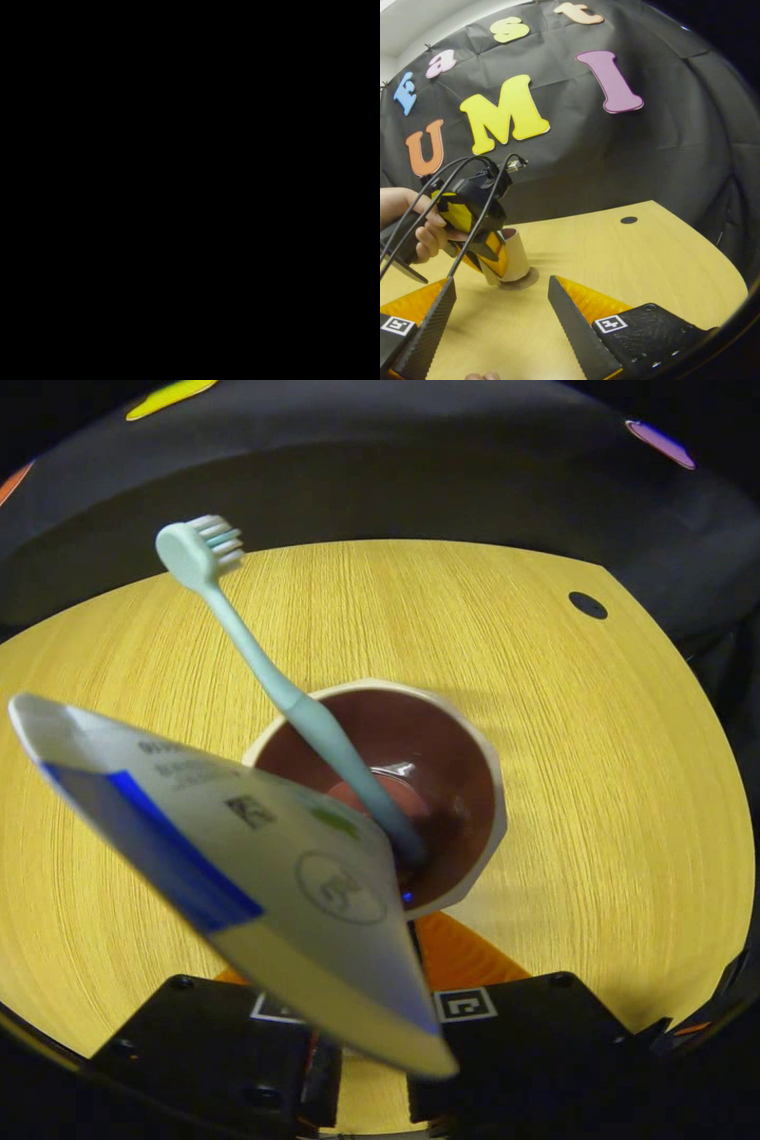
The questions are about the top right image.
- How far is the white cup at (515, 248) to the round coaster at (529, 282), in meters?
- 0.100 meters
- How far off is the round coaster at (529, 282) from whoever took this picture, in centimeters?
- 32.0 centimeters
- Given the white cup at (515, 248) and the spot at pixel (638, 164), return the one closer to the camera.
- the white cup at (515, 248)
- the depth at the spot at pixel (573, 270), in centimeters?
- 35.3 centimeters
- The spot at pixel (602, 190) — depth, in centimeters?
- 64.6 centimeters
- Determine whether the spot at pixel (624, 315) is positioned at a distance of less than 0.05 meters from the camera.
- no
